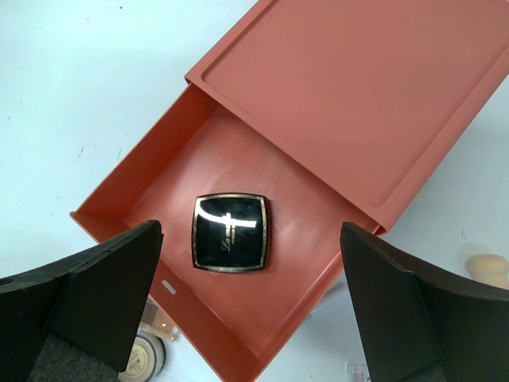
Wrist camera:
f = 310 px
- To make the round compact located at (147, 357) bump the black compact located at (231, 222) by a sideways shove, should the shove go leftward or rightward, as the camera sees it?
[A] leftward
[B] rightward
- [B] rightward
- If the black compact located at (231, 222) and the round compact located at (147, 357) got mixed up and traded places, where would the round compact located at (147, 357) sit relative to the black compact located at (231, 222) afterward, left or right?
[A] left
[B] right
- [B] right
